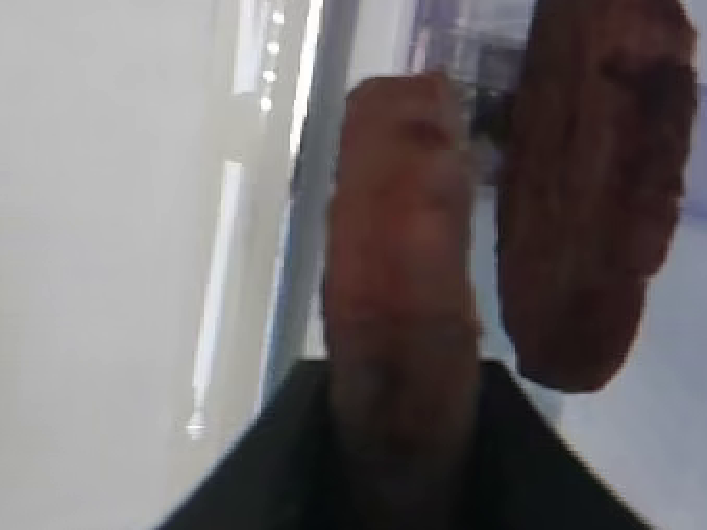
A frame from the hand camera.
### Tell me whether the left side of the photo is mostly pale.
Yes, it is.

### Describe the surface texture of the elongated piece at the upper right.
It looks rough and uneven, with darker patches and lengthwise ridges.

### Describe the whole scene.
Two long, reddish-brown pieces that look like food appear close to the camera, one near the middle and one at the upper right. A dark shape, probably part of the gripper, is at the bottom. Behind them are a pale, shiny surface on the left and a blurry bluish-white area on the right.

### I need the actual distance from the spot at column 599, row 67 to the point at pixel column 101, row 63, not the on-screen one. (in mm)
134

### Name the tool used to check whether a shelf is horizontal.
A spirit level.

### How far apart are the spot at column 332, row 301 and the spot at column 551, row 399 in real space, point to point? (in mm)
175

